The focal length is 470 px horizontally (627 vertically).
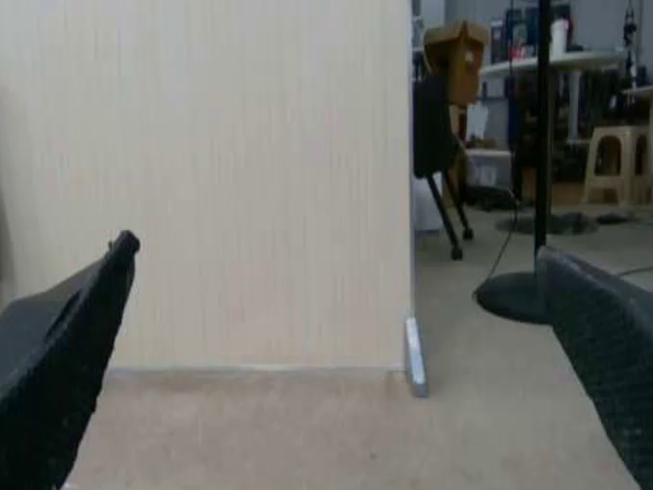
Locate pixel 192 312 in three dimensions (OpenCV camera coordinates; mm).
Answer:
(-356, 134, 1222)

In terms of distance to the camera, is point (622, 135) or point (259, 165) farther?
point (622, 135)

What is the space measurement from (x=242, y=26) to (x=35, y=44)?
542 mm

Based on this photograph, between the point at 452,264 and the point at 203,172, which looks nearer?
the point at 203,172

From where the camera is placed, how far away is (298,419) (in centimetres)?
102.0

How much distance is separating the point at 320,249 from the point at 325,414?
1.026 ft

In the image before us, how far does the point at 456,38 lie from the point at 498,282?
280.3cm

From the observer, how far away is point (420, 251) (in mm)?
2327

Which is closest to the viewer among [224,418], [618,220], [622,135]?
[224,418]

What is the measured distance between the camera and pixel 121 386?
1178 millimetres

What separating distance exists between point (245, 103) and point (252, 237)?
0.819 feet

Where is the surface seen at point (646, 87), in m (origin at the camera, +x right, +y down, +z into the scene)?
(2.760, -1.020, 4.177)

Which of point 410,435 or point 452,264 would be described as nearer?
point 410,435

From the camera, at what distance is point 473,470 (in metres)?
0.84

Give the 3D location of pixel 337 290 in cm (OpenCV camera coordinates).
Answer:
(2.8, 8.7, 119.3)

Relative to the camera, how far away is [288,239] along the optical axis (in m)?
1.19

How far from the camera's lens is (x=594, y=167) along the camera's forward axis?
10.788 feet

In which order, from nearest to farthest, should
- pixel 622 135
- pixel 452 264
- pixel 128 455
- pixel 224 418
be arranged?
pixel 128 455 < pixel 224 418 < pixel 452 264 < pixel 622 135

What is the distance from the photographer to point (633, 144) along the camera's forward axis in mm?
3089

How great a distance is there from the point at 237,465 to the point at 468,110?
3579mm

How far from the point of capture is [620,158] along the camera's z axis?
124.16 inches

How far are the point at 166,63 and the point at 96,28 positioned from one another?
190 mm

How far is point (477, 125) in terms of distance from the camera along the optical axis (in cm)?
400.6
